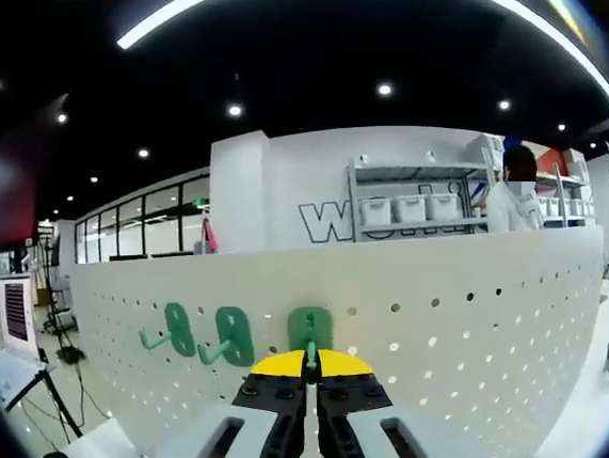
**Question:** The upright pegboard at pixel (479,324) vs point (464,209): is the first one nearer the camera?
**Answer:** Yes

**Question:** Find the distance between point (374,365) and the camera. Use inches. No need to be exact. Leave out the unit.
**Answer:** 5

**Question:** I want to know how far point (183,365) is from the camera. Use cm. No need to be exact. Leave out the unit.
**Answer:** 14

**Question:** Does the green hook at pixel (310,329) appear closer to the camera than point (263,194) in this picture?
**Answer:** Yes

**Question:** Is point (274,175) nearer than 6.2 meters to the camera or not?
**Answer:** Yes

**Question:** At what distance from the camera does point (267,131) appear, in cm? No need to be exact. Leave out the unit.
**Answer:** 273

